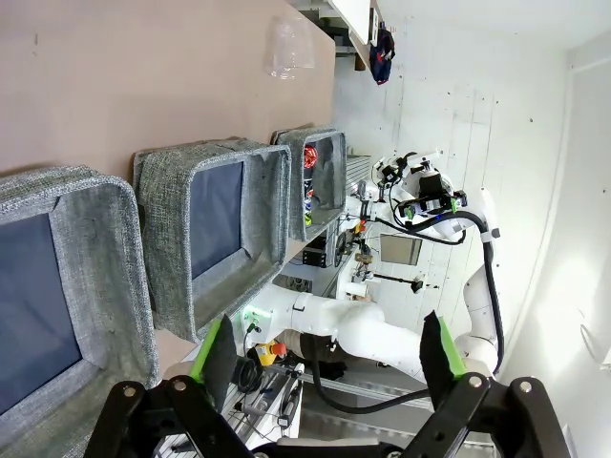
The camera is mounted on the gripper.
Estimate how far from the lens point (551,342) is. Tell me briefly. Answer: It's roughly 2.406 meters from the lens.
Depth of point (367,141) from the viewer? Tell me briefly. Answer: 3.461 meters from the camera.
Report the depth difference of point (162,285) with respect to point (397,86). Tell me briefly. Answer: Roughly -2.824 meters.
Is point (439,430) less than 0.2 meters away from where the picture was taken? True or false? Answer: true
